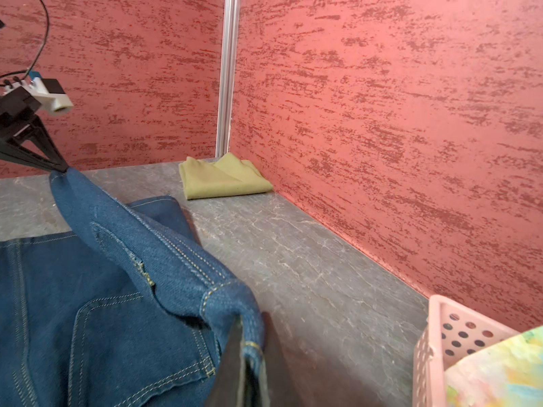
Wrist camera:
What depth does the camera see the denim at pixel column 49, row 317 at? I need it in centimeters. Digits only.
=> 23.7
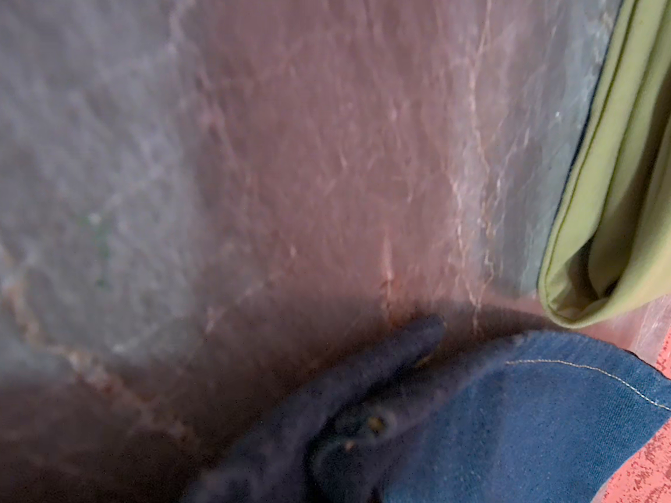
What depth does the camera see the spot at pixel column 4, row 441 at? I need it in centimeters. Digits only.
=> 5.0
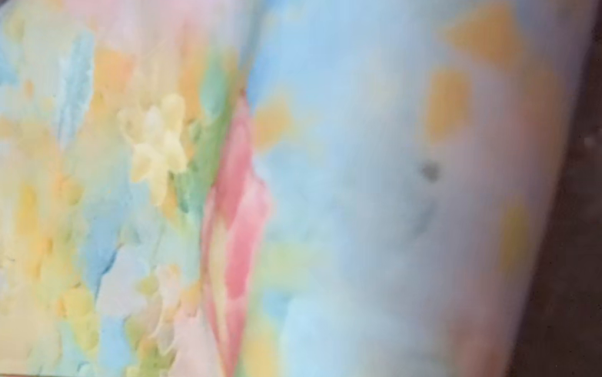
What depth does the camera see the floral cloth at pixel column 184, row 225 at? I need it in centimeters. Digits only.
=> 11.4
